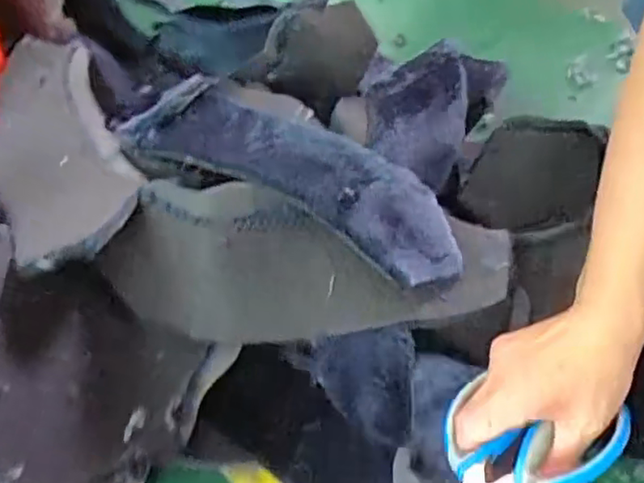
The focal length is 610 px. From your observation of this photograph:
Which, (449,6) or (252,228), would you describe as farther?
(449,6)

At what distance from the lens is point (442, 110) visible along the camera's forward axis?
0.486 m

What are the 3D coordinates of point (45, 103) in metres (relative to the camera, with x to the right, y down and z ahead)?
(-0.235, -0.117, 0.520)

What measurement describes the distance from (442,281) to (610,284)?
0.103m

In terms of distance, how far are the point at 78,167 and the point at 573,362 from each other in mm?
376

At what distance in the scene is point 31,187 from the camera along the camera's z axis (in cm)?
46.2

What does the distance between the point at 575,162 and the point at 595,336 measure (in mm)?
207

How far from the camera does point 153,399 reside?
0.430m

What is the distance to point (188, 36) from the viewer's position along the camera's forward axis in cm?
67.2

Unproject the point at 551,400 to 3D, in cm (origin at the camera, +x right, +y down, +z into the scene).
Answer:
(12.9, 8.9, 34.3)

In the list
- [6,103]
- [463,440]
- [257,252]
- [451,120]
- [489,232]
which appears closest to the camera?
[463,440]

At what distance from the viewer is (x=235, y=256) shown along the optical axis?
0.390 meters

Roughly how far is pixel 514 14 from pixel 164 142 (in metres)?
0.871

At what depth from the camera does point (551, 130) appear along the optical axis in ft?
1.650

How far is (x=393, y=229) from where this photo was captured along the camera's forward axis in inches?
15.85

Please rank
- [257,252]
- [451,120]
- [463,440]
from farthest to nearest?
[451,120] > [257,252] > [463,440]

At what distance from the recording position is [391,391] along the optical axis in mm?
410

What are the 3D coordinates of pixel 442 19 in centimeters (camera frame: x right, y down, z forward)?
(22.0, -40.7, 111.9)

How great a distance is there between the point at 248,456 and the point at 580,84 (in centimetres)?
51.8

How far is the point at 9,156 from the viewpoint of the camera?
49.8 centimetres

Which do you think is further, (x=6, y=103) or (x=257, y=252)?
(x=6, y=103)

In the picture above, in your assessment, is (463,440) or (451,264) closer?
(463,440)

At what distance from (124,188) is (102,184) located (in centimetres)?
2.0
